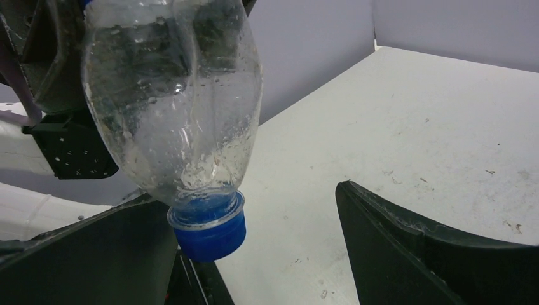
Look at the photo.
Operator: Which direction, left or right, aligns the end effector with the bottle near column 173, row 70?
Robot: Left
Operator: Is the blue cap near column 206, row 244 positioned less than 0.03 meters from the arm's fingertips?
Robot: No
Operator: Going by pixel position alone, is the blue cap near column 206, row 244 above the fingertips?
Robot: No
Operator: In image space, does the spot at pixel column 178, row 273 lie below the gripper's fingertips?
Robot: Yes
